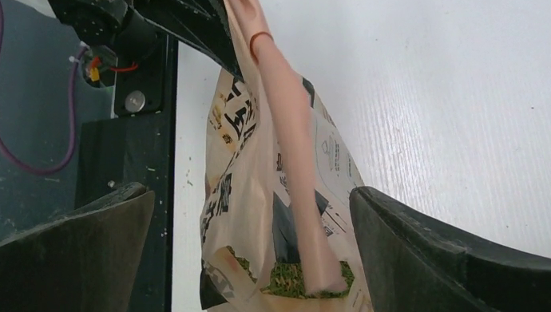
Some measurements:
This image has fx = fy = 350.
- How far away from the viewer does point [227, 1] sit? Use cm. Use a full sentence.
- Point [227, 1] has a depth from the camera of 16.6 centimetres.
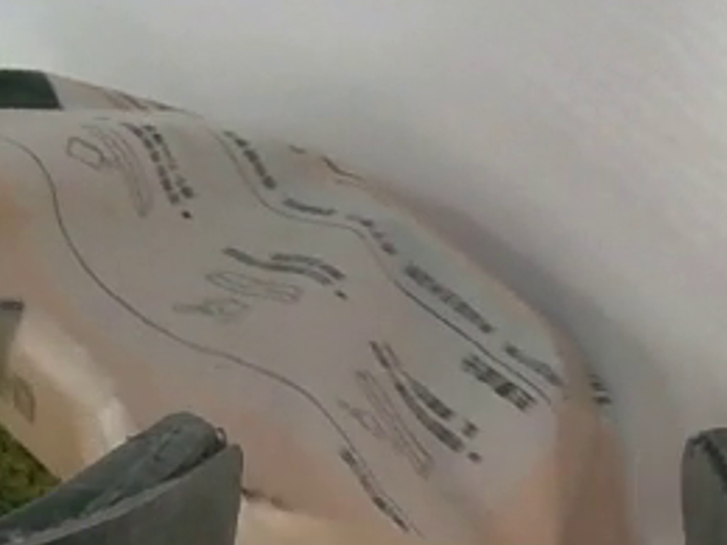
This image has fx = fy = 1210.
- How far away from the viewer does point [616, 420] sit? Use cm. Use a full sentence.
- Point [616, 420] has a depth from the camera of 30.7 centimetres.
